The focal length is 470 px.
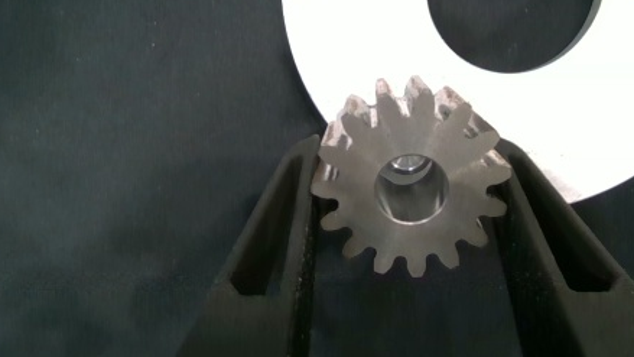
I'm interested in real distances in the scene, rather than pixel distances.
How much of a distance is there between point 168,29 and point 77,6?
0.03 m

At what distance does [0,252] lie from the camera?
187 millimetres

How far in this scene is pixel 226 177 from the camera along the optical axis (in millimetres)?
164

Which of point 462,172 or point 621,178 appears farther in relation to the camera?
point 621,178

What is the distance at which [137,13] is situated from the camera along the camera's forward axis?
0.16 meters

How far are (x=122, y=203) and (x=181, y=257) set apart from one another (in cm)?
2.9

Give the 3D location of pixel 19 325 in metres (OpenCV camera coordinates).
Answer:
(-0.115, 0.057, 0.193)

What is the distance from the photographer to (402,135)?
0.314 feet

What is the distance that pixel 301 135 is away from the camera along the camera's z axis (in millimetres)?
155

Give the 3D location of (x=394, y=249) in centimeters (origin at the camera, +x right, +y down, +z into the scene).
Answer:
(1.7, 1.6, 10.3)

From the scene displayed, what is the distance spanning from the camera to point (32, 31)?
16.4 cm

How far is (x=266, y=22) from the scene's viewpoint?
0.15 metres

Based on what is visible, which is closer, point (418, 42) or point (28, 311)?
point (418, 42)

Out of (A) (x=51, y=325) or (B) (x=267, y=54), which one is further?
(A) (x=51, y=325)

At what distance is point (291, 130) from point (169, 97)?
0.04 meters

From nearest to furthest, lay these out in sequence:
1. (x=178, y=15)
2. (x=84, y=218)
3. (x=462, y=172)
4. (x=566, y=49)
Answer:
1. (x=462, y=172)
2. (x=566, y=49)
3. (x=178, y=15)
4. (x=84, y=218)

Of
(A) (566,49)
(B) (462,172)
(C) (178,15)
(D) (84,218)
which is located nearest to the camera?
(B) (462,172)

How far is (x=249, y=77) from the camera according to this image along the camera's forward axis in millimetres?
154

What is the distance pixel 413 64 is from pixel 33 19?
127 mm

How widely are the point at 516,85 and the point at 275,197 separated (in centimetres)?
8.2

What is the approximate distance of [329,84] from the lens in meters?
0.14

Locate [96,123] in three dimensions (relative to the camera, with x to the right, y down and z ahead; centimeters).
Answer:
(-7.6, -1.9, 16.8)

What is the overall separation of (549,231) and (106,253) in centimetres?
15.3
